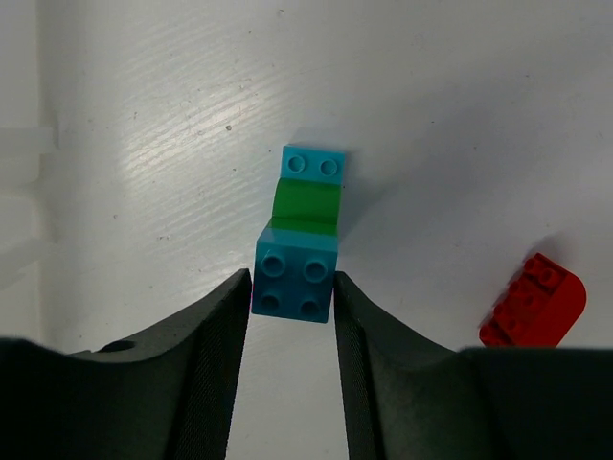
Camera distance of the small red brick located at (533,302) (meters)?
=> 0.195 meters
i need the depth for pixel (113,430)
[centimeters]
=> 5.2 centimeters
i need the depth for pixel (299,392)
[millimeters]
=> 250 millimeters
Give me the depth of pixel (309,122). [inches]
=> 7.9 inches
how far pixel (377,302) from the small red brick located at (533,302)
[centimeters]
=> 8.3 centimeters
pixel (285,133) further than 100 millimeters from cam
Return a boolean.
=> True
